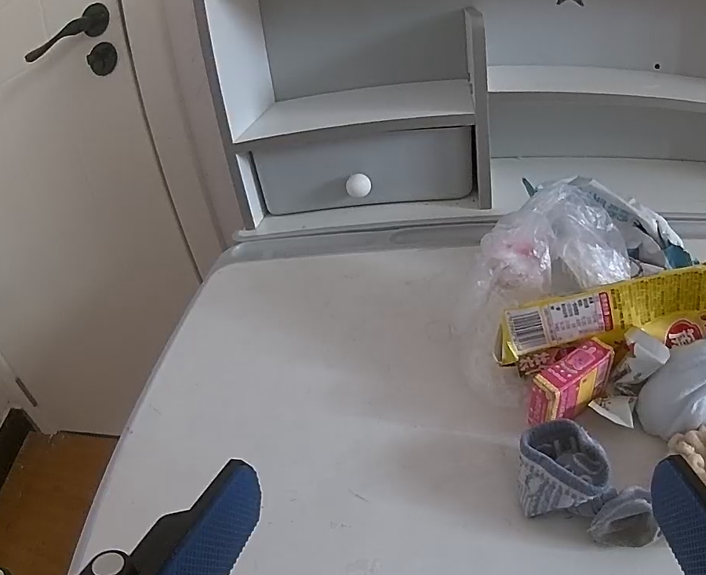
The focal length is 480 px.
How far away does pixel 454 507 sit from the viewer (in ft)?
0.74

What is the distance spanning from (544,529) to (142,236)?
75.6 cm

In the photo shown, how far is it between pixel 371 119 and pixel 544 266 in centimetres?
25.1

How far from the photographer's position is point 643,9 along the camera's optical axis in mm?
427

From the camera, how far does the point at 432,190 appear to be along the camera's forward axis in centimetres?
48.9

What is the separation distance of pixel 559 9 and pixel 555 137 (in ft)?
0.55

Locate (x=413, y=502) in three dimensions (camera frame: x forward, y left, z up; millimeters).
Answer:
(234, -29, -112)

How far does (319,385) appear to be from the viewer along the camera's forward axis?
1.046 ft

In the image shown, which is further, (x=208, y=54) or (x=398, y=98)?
(x=398, y=98)

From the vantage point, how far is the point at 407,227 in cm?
46.9

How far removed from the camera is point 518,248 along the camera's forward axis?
0.28 meters

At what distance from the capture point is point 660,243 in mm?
303

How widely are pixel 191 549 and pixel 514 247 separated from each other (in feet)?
0.81

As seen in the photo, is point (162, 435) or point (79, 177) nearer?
point (162, 435)

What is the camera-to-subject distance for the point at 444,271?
0.40 meters

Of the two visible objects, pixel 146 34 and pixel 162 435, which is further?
pixel 146 34

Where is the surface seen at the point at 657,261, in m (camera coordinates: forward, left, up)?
(0.300, -0.220, 0.023)

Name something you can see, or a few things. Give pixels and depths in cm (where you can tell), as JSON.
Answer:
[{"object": "white door", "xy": [1, 132]}, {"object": "clear plastic bag", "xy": [551, 242]}, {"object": "crumpled blue cloth", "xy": [692, 395], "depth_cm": 20.7}, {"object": "pink carton", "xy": [570, 379], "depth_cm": 22.8}, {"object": "white desk", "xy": [331, 368], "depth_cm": 32.9}, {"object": "grey hutch", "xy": [527, 77], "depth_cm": 44.3}]
